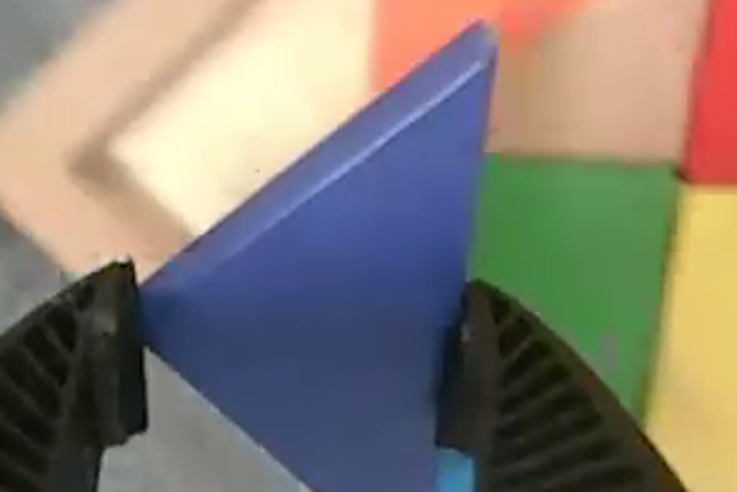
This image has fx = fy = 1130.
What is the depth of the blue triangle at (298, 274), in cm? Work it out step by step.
Physical size: about 3.1 cm
Edge pixels: (178, 256), (460, 299)
Size in pixels = sqrt((460 - 178)^2 + (299 - 256)^2) = 285 px
Depth = focal length * physical size / size in pixels = 1130 * 3.1 / 285 = 12.3 cm
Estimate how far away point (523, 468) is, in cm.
9.8
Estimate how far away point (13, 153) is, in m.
0.14
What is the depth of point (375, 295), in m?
0.12
